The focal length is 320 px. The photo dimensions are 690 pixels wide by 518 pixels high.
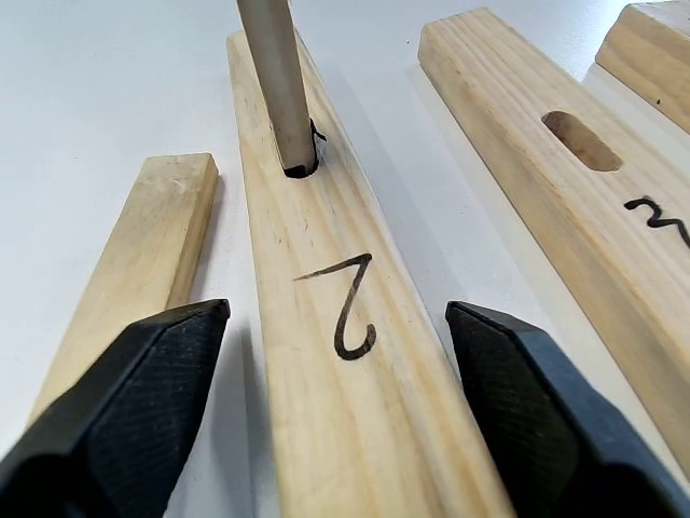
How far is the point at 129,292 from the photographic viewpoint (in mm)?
97

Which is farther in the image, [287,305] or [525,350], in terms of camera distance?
[287,305]

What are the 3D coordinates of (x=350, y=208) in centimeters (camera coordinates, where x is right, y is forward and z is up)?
(0.2, 10.0, 2.3)

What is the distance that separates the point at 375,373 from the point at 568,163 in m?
0.098

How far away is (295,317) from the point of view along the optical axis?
84 mm

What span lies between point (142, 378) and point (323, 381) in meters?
0.036

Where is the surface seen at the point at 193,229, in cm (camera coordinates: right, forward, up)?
(-5.2, 11.3, 1.8)

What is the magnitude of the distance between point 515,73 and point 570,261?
0.089m

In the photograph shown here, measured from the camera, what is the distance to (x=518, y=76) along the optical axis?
0.139 meters

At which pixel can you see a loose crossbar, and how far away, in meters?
(141, 260), 0.103 meters

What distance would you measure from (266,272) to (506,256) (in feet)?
0.269

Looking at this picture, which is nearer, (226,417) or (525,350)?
(525,350)

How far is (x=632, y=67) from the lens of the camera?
0.507 ft

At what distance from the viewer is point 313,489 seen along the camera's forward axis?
0.064 meters

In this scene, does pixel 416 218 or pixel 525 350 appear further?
pixel 416 218

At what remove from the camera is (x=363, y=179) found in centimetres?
10.5

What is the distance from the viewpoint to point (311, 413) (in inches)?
2.81

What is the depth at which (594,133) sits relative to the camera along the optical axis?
11.7 cm
